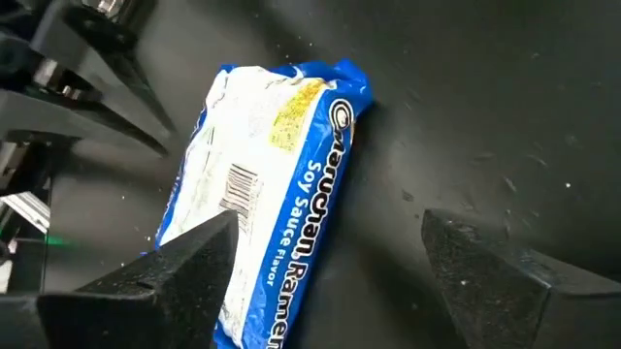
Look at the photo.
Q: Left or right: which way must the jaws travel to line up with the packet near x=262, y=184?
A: Left
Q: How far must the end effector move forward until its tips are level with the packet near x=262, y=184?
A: Approx. 26 mm
